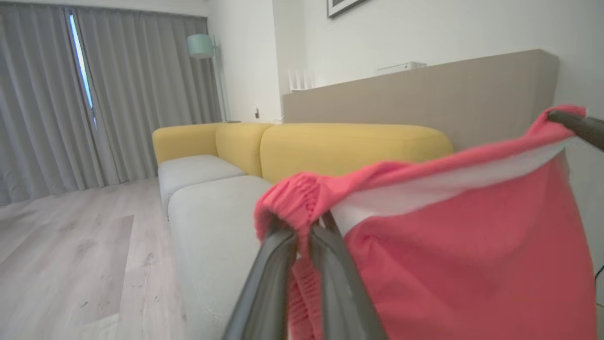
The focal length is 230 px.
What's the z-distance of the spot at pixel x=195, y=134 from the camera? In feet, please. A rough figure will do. about 8 feet
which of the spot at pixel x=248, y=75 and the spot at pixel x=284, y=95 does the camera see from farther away the spot at pixel x=248, y=75
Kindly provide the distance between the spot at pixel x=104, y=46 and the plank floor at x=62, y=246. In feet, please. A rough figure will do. about 8 feet
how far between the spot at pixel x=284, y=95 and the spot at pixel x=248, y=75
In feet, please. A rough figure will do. about 2 feet
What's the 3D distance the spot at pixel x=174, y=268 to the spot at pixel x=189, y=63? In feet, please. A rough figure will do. about 10 feet
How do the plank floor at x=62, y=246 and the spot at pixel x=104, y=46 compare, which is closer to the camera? the plank floor at x=62, y=246
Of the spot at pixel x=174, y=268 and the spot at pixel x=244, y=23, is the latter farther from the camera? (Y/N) Y
